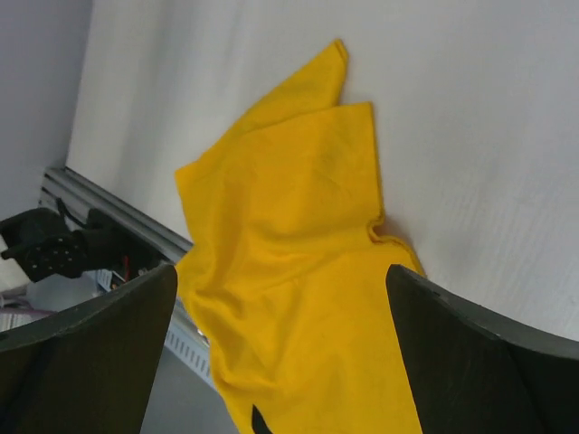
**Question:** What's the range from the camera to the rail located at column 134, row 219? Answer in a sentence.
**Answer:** I'd estimate 21.6 inches.

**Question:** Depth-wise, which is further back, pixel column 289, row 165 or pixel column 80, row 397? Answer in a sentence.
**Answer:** Pixel column 289, row 165 is the more distant one.

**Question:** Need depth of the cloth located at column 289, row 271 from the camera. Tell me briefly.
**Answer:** About 14.6 inches from the camera.

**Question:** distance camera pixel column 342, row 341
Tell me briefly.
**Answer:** Approximately 13.5 inches.

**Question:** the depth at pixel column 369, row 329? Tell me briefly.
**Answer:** Close to 13.0 inches.

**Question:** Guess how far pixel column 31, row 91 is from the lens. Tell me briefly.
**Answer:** 25.3 inches.

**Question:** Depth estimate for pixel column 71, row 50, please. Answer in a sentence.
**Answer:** That's 26.2 inches.

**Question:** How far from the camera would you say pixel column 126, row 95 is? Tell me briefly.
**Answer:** About 22.2 inches.

